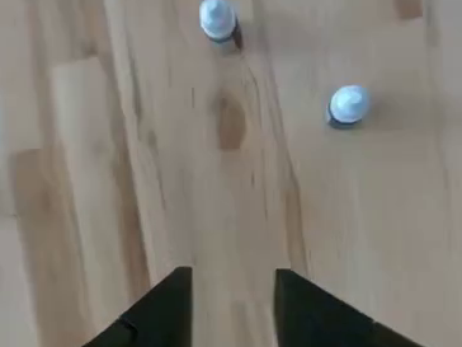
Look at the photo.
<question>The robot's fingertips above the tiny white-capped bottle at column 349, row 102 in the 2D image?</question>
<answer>No.</answer>
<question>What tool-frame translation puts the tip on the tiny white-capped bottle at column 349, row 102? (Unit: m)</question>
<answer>Right 0.058 m, up 0.041 m and forward 0.103 m.</answer>
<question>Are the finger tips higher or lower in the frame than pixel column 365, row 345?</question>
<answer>Higher.</answer>
